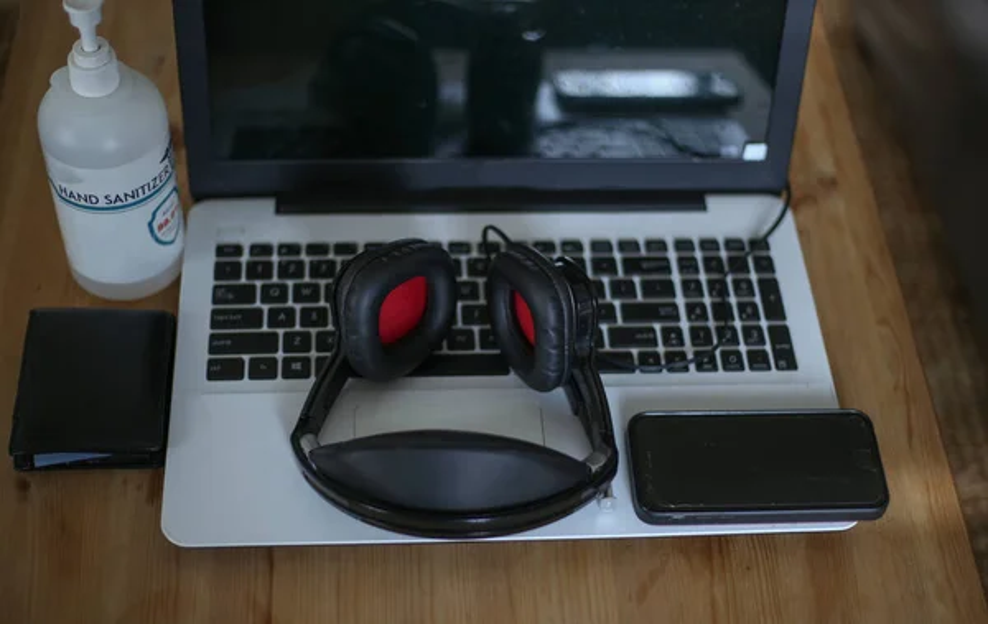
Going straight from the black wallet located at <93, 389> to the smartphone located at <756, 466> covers 38cm.
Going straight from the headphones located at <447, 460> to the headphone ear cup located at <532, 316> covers 9cm.
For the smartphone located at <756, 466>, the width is 6cm.
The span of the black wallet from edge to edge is 10cm.
